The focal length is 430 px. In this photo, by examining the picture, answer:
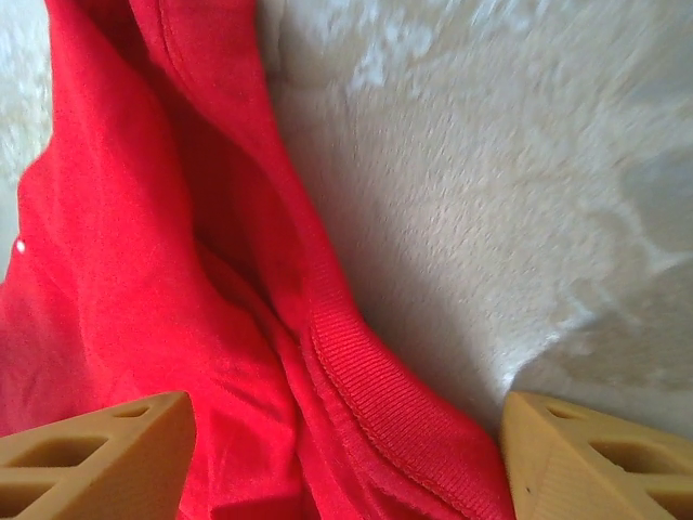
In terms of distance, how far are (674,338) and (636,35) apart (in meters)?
0.05

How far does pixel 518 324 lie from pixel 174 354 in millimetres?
86

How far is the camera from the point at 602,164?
68 millimetres

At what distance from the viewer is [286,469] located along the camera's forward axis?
0.420 feet

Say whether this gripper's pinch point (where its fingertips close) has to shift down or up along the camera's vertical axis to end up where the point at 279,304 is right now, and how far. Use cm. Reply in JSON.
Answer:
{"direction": "up", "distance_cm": 2.2}

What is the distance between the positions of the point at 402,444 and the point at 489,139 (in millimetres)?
64

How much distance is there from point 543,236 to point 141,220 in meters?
0.08

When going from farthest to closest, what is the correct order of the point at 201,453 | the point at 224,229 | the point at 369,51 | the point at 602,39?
the point at 201,453 → the point at 224,229 → the point at 369,51 → the point at 602,39

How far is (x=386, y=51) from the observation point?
0.08 meters

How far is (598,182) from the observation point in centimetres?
6.9

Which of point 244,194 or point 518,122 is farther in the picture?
point 244,194

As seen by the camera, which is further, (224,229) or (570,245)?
(224,229)

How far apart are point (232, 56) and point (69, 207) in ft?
0.25

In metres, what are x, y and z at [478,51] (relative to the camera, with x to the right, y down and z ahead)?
(0.023, -0.036, 0.073)

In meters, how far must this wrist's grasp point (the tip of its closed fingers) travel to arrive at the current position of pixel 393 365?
0.01

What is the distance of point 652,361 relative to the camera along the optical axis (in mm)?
74

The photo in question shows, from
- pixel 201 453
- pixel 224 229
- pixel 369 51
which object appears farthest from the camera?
pixel 201 453

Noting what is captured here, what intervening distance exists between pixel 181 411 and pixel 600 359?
8.3 cm

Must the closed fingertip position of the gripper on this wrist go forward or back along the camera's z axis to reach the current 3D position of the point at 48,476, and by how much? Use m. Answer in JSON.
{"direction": "back", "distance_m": 0.033}

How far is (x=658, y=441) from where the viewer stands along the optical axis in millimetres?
70

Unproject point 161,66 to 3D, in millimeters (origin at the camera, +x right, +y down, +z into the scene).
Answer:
(-39, -41, 91)

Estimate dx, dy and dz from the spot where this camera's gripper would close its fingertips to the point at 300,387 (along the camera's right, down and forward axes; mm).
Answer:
(-12, -1, 14)

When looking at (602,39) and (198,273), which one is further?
(198,273)

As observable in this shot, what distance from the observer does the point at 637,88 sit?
63 mm

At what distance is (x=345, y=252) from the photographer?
105mm

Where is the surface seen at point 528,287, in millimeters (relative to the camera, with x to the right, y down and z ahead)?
(36, 6, 82)

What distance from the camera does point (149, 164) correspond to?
0.09m
